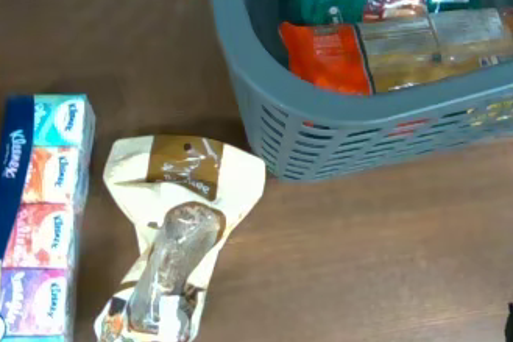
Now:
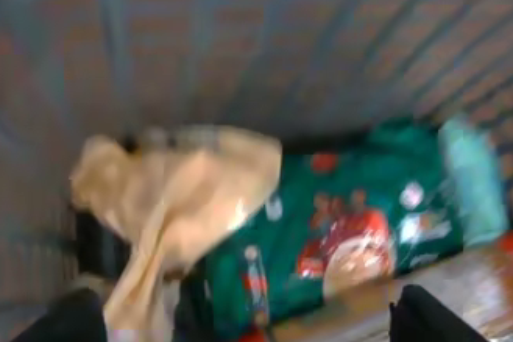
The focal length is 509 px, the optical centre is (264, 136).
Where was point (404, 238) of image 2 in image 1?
[433, 0]
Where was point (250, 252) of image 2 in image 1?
[333, 8]
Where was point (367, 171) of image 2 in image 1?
out of view
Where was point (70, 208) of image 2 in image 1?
out of view
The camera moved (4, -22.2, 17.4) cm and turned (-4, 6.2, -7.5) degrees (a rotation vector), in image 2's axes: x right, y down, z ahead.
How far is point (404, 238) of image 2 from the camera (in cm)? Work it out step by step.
Same point in image 1: (433, 0)
Lens distortion: small
Corrected for the turn = (433, 0) rotated by (4, -6.2, 7.5) degrees = (395, -14)
Disparity in y = -14 - 238 = -252 px
Pixels from centre = -14 - 136 = -150 px
Depth = (focal length * move down - pixels from centre * move ahead) / disparity = (509 * (-22.2) - (-150) * 17.4) / (-252) = (-11299.8 - (-2610)) / (-252) = -8689.8 / (-252) = 34.5 cm
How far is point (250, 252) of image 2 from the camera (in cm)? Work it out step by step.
Same point in image 1: (333, 8)
Lens distortion: small
Corrected for the turn = (333, 8) rotated by (4, -6.2, 7.5) degrees = (297, -22)
Disparity in y = -22 - 252 = -274 px
Pixels from centre = -22 - 136 = -158 px
Depth = (focal length * move down - pixels from centre * move ahead) / disparity = (509 * (-22.2) - (-158) * 17.4) / (-274) = (-11299.8 - (-2749.2)) / (-274) = -8550.6 / (-274) = 31.2 cm
